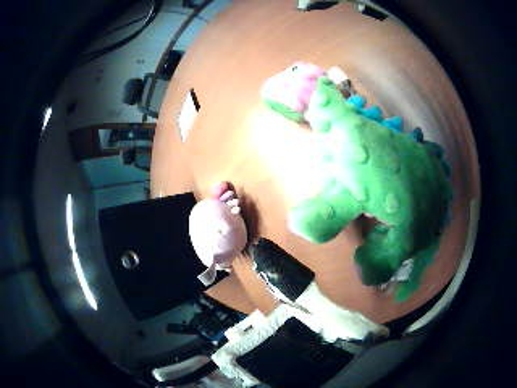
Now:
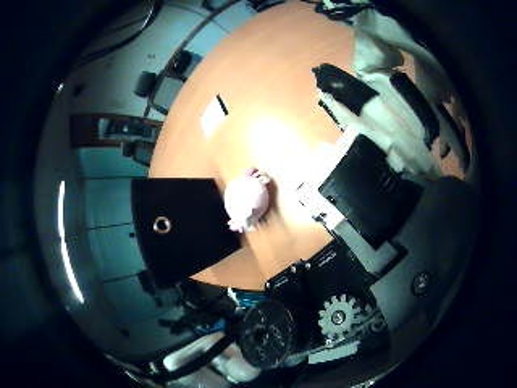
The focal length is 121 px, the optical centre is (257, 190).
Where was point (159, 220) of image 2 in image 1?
[126, 254]
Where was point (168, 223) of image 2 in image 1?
[136, 258]
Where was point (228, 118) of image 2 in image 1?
[200, 118]
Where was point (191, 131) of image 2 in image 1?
[172, 136]
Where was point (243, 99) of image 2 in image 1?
[213, 88]
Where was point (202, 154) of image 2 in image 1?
[181, 163]
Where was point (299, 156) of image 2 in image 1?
[289, 165]
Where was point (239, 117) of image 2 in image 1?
[210, 115]
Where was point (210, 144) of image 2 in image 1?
[186, 151]
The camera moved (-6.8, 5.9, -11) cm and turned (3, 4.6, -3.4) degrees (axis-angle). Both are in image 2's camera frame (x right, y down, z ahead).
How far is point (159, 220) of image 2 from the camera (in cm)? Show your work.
Match in image 1: (126, 254)
Lens distortion: too large to triangulate
Depth ≈ 23.2 cm
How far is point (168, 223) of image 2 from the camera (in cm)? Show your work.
Match in image 1: (136, 258)
Lens distortion: too large to triangulate
Depth ≈ 24.5 cm
